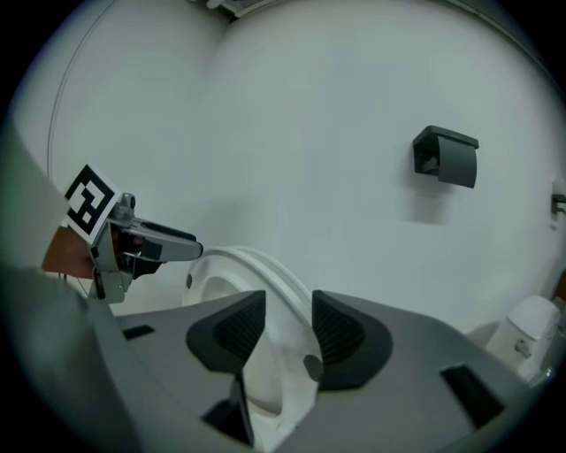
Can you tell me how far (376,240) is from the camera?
357 mm

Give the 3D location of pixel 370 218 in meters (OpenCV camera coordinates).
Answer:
(0.242, -0.019, 0.357)

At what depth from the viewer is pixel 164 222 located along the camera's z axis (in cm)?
54.8

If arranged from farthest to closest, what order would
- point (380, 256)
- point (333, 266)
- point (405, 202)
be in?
1. point (333, 266)
2. point (380, 256)
3. point (405, 202)

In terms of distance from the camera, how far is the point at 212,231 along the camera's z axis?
618 mm

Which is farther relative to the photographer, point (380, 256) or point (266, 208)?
point (266, 208)

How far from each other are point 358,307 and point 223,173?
0.64 meters

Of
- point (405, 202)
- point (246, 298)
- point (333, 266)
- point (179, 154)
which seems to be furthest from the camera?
point (179, 154)

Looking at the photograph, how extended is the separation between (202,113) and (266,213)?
71.5cm

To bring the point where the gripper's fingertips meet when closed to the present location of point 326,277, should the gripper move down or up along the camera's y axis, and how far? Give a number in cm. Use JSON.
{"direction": "down", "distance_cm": 12.9}

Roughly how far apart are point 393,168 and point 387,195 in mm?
81

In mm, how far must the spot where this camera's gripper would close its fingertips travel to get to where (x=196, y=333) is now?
72

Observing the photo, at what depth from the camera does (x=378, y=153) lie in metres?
0.32

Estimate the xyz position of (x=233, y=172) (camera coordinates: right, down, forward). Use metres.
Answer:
(-0.225, -0.220, 0.515)

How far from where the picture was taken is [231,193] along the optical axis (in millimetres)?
535

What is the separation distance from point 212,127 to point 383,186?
30.69 inches

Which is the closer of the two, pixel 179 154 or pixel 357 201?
pixel 357 201

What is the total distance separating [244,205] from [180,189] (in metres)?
0.50

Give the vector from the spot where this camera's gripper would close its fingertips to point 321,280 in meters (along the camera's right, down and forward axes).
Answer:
(0.124, 0.141, 0.334)

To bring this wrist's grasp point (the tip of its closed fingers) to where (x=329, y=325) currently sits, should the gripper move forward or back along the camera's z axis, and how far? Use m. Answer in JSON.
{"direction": "back", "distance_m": 0.025}

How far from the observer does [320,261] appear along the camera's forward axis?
0.43 meters

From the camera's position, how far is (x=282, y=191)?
1.474 feet

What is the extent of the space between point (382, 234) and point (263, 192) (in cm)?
41.6

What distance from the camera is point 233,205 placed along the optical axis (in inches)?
21.24

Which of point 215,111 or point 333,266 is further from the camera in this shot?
point 215,111

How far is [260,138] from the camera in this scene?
449 mm

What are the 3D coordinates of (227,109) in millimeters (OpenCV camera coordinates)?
(-286, -550, 487)
